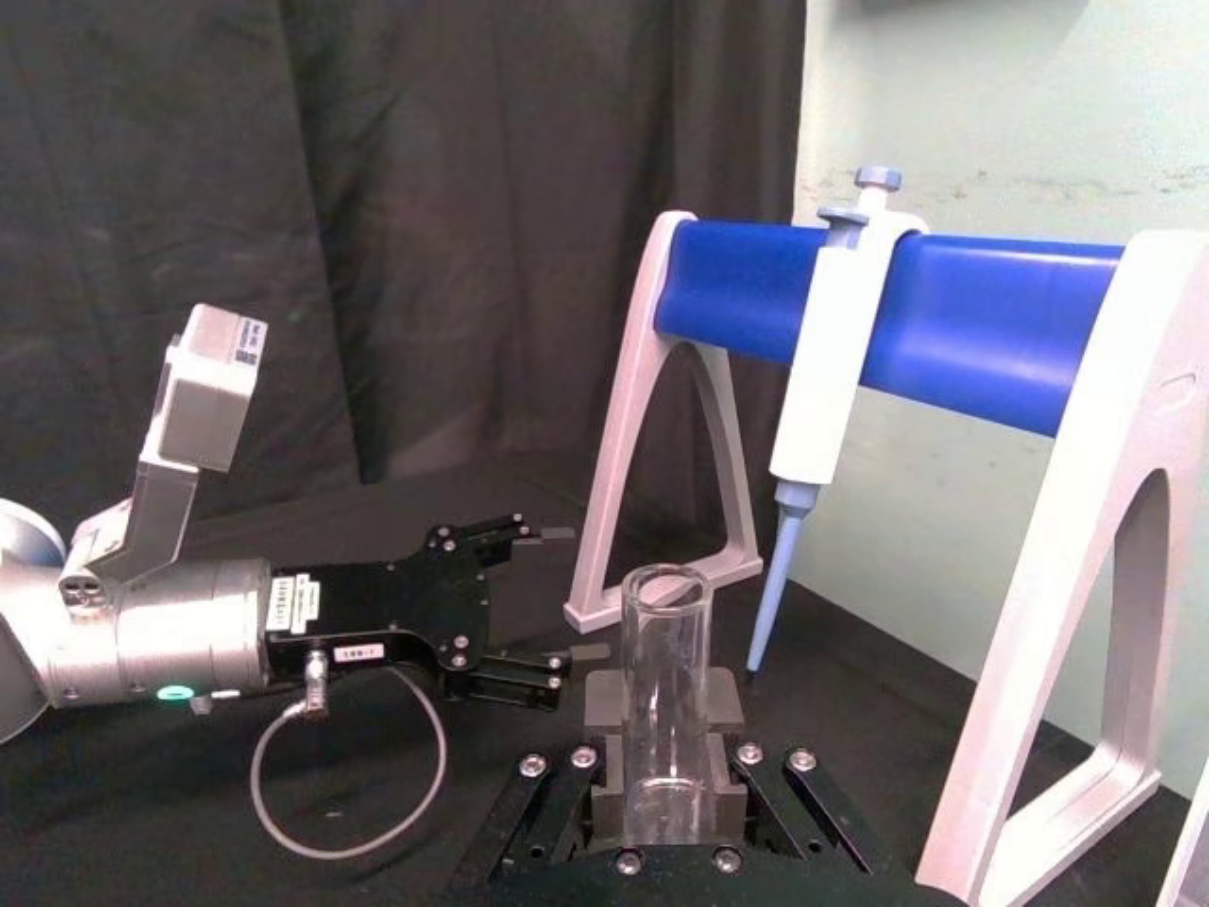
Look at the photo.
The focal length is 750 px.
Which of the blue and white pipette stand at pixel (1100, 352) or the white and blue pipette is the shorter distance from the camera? blue and white pipette stand
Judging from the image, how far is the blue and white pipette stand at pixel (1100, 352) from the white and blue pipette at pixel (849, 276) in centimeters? 10.0
